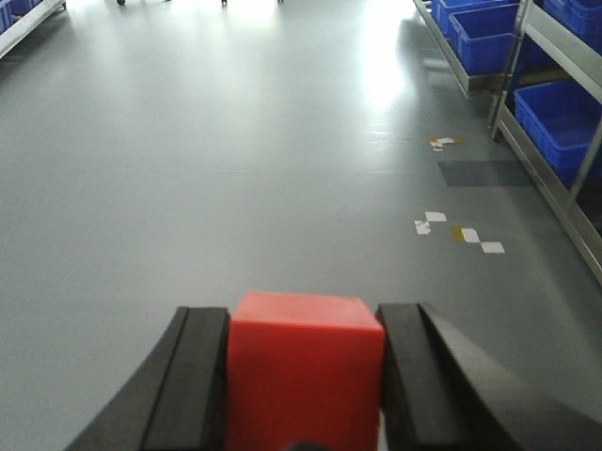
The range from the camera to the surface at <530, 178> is 1.85 m.
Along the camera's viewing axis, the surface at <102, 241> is 1.61 m out.
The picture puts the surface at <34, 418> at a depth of 1.13 m.
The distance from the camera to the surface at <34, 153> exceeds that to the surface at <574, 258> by 0.56 m.
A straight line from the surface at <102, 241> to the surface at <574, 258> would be 1.57 m long.
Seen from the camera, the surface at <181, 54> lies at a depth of 2.94 m.
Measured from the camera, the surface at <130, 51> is 2.98 m away.
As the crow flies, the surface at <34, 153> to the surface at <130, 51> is 1.20 m.
